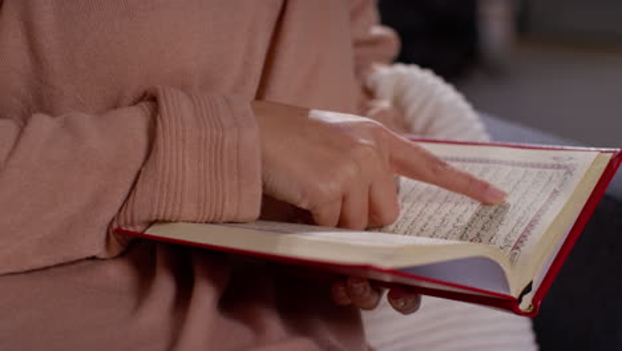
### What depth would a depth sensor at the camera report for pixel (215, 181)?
roughly 70.4 cm

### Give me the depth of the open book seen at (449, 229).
roughly 75.1 cm

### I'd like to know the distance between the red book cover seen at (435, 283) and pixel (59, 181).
roughly 23.6 cm

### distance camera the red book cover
roughly 61.4 cm

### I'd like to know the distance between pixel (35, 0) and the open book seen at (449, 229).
roughly 30.6 cm

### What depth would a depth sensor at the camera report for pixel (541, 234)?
roughly 70.8 cm

